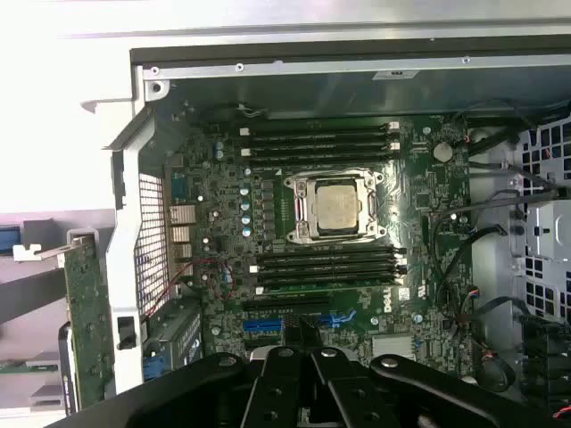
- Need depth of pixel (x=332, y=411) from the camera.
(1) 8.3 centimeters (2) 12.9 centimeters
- (1)
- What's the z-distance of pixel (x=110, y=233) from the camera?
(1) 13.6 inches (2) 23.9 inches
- (1)
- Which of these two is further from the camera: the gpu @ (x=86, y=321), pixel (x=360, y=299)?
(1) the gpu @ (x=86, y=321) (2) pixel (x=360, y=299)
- (2)
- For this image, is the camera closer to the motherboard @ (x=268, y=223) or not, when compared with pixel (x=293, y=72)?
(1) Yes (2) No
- (2)
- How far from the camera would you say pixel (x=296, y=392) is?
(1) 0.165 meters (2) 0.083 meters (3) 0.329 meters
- (2)
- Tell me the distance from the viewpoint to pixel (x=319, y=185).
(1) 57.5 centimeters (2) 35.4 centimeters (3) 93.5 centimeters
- (2)
